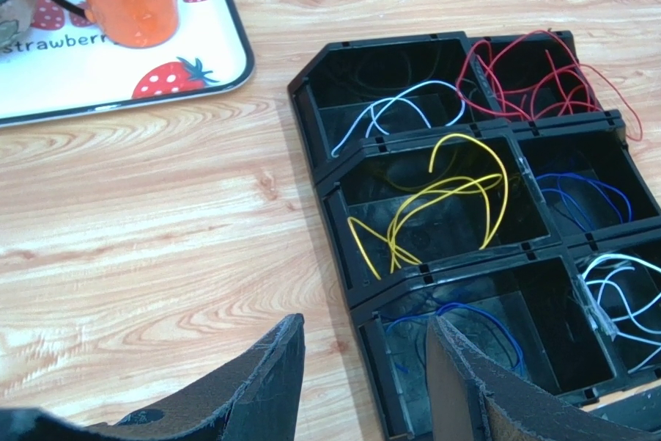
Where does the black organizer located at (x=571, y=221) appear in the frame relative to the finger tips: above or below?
above
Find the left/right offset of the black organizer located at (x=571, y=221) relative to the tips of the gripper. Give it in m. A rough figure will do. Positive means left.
-0.21
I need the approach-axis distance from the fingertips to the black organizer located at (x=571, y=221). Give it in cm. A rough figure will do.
28
